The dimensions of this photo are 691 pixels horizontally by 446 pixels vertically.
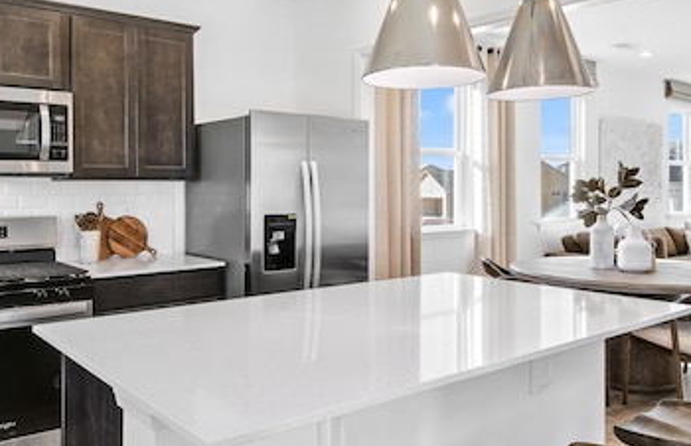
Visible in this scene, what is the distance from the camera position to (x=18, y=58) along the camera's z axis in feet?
10.3

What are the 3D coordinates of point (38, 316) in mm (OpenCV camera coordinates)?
(-1399, 423, 2934)

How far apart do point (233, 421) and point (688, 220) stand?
8823 mm

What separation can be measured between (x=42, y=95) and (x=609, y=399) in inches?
149

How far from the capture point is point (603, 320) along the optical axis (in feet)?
6.84

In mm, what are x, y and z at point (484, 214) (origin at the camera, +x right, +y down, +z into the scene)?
(1169, -89, 5712)

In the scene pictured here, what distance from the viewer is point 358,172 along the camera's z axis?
4.10m

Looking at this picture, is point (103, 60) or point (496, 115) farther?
point (496, 115)

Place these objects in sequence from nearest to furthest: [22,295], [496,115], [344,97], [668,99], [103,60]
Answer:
[22,295] → [103,60] → [344,97] → [496,115] → [668,99]

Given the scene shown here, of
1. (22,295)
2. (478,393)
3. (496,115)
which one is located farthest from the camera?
(496,115)

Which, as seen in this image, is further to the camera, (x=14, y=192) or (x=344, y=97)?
(x=344, y=97)

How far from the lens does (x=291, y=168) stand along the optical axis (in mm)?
3720

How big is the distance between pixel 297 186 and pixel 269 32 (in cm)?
148

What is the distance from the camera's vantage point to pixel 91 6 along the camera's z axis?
3718 mm

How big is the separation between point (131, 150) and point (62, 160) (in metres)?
0.42

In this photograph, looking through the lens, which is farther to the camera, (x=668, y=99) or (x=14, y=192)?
(x=668, y=99)

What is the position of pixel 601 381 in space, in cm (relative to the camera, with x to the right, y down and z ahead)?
(96, 59, 262)

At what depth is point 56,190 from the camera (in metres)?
3.62

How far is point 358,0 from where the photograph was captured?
4.20 m

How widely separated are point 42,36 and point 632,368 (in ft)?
13.2

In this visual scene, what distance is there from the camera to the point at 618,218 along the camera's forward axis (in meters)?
7.56

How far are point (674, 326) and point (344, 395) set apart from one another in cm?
276

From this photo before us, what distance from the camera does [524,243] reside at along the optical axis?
6290 millimetres
